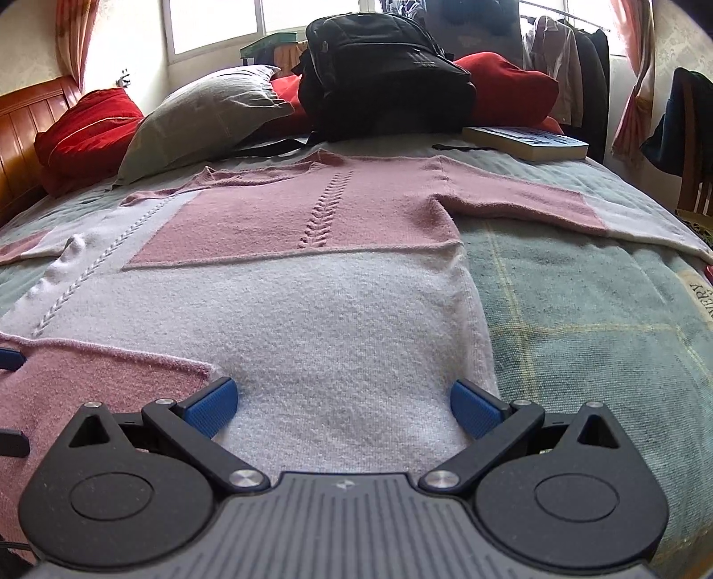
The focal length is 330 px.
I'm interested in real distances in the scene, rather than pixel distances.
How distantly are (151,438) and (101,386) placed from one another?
10.6cm

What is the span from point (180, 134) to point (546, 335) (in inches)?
29.64

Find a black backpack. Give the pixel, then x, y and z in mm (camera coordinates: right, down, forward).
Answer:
[383,71], at (66, -410, 475)

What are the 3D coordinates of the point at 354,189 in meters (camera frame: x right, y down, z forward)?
(0.009, -0.115, 0.316)

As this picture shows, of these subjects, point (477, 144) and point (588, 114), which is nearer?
point (477, 144)

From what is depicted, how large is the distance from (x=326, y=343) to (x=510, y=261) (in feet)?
0.485

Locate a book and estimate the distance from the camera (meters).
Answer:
(530, 142), 0.488 meters

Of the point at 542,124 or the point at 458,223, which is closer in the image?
the point at 458,223

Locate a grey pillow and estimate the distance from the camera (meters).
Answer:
(205, 120), 0.592 meters

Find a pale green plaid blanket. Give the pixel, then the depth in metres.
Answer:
(579, 303), 0.180 metres

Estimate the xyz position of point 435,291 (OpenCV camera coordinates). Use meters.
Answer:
(0.050, -0.008, 0.181)

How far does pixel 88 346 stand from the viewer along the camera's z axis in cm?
16.5

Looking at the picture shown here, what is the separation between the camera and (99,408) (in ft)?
0.242

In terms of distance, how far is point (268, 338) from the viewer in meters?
0.167

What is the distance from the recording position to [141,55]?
4.928 feet

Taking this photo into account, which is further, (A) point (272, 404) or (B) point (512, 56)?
(B) point (512, 56)

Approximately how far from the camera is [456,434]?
4.73 inches

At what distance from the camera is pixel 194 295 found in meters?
0.203

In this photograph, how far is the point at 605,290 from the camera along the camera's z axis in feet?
0.619

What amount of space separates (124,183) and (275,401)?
2.444ft

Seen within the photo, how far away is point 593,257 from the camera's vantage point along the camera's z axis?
0.222 metres
